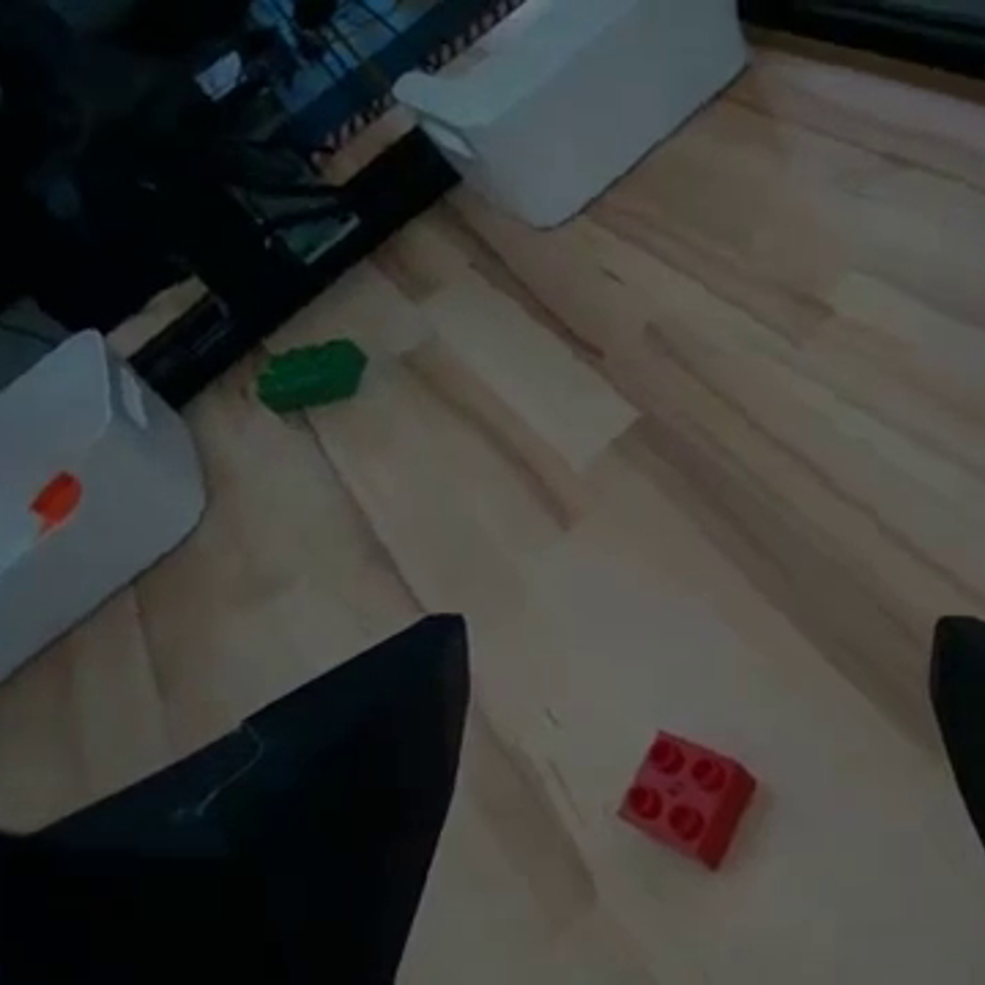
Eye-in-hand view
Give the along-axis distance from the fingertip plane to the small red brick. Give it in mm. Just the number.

137

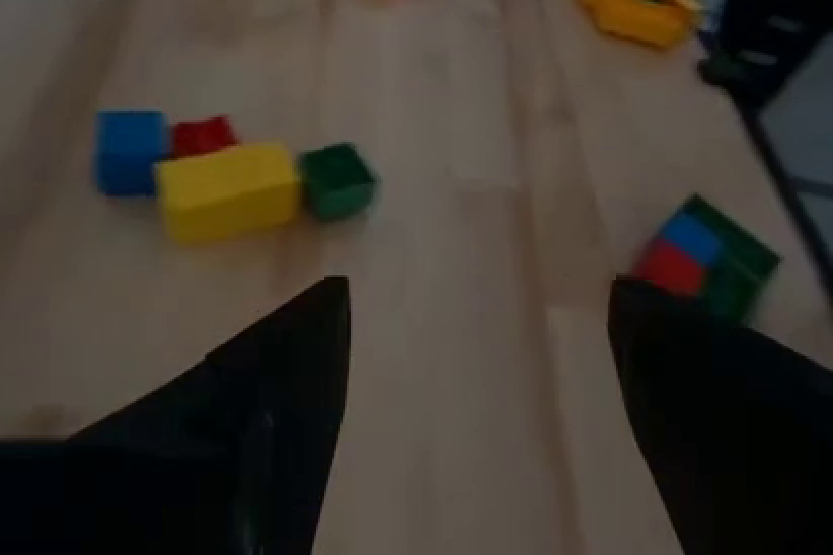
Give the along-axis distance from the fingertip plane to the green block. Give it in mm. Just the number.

221

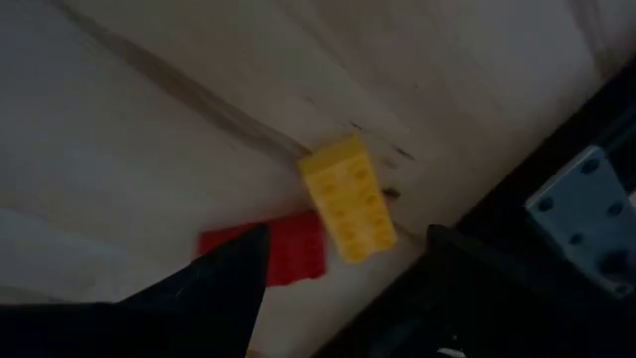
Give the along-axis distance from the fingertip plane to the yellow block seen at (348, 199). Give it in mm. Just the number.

50

